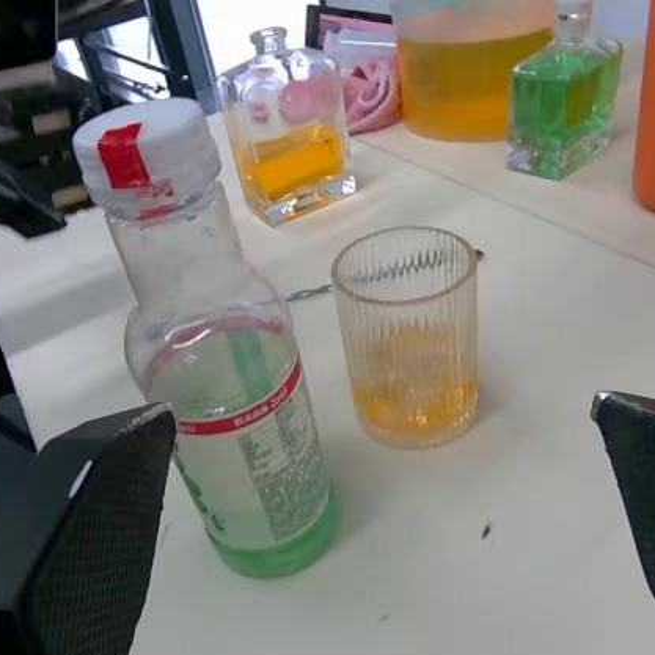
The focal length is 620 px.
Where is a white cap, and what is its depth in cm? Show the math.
Position in the image: (148, 153)
Edge pixels: (84, 178), (210, 136)
Size in the image = √((210 - 84)² + (178 - 136)²) = 133 px
Physical size ≈ 3.8 cm
Distance = focal length · physical size / size in the image = 620 · 3.8 / 133 = 17.7 cm
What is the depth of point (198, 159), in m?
0.175
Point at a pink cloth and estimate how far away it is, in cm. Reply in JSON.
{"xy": [371, 98], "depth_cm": 66.4}
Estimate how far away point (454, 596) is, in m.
0.256
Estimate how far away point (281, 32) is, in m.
0.495
